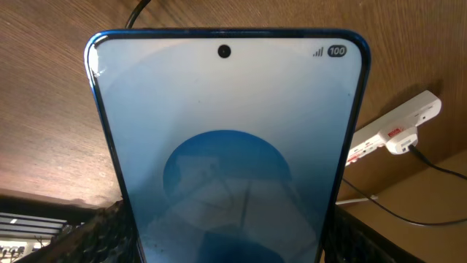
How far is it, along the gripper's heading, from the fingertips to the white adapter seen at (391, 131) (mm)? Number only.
274

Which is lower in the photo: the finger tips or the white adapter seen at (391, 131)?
the finger tips

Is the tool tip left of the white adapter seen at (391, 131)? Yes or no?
yes

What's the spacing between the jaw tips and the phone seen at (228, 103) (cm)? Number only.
5.0

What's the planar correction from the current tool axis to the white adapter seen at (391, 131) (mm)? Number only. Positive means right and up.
(257, -96)

